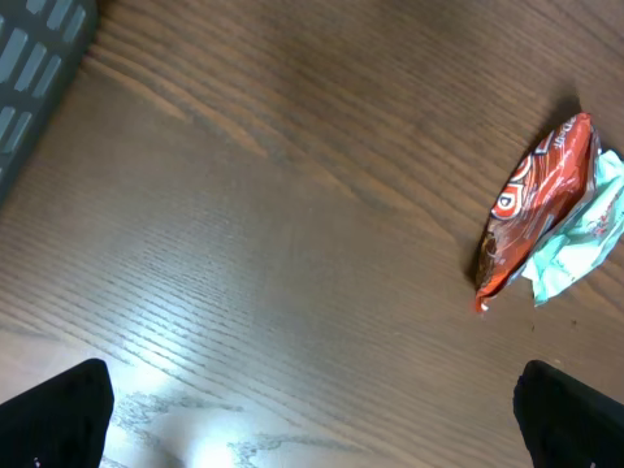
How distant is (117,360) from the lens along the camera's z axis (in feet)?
1.021

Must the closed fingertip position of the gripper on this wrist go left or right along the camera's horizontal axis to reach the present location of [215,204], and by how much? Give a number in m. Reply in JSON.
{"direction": "left", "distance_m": 0.070}

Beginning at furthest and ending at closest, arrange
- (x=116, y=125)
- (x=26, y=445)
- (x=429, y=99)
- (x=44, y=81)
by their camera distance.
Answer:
1. (x=429, y=99)
2. (x=116, y=125)
3. (x=44, y=81)
4. (x=26, y=445)

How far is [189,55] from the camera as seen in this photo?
0.981 feet

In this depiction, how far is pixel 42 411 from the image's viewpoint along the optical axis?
72 mm

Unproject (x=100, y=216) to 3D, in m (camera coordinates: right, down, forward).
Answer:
(-0.151, -0.013, 0.301)

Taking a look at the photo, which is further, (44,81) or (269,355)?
(269,355)

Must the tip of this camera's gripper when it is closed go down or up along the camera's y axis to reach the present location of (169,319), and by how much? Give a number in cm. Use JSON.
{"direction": "down", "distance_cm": 2.9}

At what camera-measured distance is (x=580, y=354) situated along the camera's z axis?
1.166ft

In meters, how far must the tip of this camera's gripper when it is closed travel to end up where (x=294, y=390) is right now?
0.250

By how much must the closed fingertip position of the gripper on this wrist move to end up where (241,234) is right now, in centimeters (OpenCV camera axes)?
(-5.2, -3.3, 21.9)

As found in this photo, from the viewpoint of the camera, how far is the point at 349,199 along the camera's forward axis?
321 millimetres

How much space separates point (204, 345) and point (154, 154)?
5.73 inches

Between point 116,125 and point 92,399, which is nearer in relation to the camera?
point 92,399

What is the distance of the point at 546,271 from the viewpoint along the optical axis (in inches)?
12.02

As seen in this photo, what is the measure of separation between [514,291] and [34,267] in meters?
0.367

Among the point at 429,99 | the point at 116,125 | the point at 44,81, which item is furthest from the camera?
the point at 429,99

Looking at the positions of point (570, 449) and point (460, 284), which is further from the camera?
point (460, 284)

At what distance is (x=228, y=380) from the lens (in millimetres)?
322

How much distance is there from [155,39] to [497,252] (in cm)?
29.2

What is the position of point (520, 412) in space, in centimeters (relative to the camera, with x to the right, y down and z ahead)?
(4.7, 4.0, 9.4)

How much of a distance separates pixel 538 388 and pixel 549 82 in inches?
12.66

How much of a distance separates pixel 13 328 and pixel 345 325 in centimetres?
24.2

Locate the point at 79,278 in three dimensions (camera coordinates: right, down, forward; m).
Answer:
(-0.168, 0.032, 0.303)

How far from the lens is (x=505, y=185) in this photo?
0.334m

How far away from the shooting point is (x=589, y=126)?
29.7cm

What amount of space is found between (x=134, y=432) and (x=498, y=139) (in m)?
0.360
